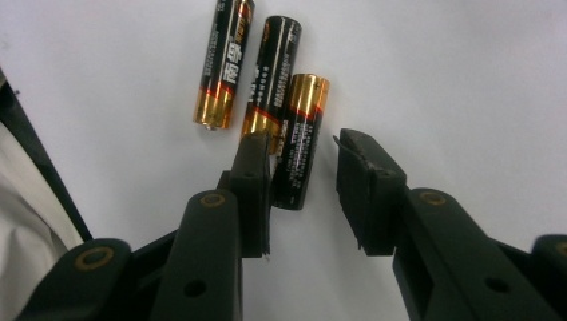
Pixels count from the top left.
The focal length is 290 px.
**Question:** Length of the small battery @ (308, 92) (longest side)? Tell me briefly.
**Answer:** Around 51mm long.

